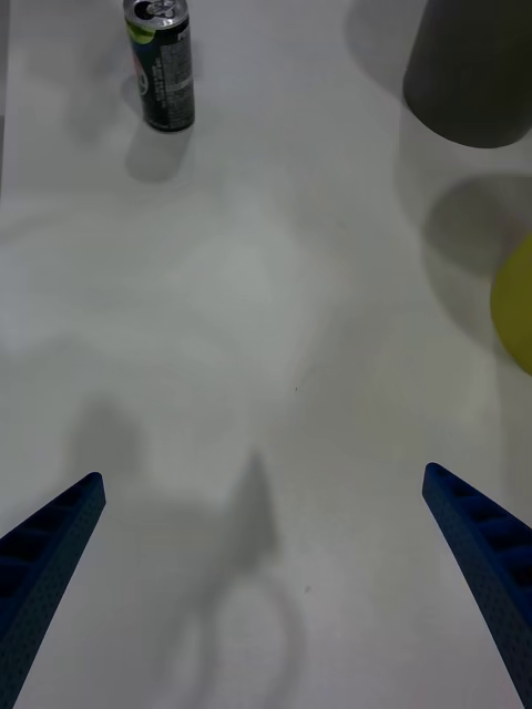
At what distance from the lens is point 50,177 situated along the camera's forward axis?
39.5 centimetres

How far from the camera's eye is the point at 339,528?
1.025ft

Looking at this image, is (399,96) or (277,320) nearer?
(277,320)

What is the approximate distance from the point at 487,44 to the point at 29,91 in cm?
43.8

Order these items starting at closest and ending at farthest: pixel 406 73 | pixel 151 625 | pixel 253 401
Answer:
pixel 151 625, pixel 253 401, pixel 406 73

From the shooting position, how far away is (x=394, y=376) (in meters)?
0.361

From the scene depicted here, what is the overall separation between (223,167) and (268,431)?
262 millimetres

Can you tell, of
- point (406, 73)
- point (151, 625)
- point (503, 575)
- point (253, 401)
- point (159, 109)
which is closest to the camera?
point (503, 575)

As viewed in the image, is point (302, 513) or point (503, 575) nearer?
point (503, 575)

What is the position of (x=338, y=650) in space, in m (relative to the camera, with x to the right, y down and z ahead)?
(0.051, 0.193, 0.284)

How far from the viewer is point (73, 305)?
1.147 feet

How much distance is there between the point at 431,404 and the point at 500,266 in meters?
0.169

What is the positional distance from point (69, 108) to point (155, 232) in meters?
0.177

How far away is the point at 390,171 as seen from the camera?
0.451 metres

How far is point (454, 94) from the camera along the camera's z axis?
0.436m

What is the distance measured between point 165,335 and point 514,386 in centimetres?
30.0

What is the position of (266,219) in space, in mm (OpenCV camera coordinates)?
(5, -128, 404)

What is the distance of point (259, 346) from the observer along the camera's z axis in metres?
0.356

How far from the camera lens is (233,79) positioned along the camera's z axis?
1.556ft

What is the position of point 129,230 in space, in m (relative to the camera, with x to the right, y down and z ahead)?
(-0.116, -0.112, 0.381)

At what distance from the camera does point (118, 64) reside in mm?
460

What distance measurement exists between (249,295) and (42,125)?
27.0 centimetres
